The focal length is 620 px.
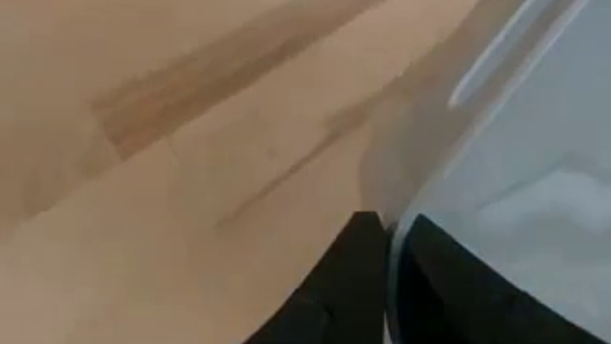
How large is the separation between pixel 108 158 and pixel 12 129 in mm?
35

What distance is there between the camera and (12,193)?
8.62 inches

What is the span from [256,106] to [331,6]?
66mm

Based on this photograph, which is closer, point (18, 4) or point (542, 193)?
point (542, 193)

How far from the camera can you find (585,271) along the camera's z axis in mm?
169

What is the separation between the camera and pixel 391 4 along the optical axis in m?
0.321

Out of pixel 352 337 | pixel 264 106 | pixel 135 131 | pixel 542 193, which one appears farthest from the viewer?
pixel 264 106

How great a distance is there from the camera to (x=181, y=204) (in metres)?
0.255

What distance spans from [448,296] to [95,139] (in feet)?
0.623

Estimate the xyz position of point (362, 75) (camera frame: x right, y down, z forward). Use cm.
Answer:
(2.9, -4.9, 31.0)

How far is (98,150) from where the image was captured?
0.774 ft

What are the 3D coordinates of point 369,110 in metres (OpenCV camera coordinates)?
(0.033, -0.032, 0.314)

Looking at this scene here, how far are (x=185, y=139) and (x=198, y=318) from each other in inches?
2.91

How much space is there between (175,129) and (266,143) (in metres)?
0.043

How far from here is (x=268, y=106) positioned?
279 millimetres

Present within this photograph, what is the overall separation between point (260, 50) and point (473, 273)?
0.212m

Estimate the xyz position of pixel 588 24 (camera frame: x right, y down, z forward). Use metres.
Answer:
(0.074, -0.039, 0.157)

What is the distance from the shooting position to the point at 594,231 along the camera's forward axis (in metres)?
0.167

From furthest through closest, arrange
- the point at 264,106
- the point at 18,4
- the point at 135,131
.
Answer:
the point at 264,106 > the point at 135,131 > the point at 18,4

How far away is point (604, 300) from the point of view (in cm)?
17.0

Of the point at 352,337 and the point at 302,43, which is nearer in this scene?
the point at 352,337

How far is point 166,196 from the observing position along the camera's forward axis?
9.90 inches

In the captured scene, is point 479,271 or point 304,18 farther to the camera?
point 304,18
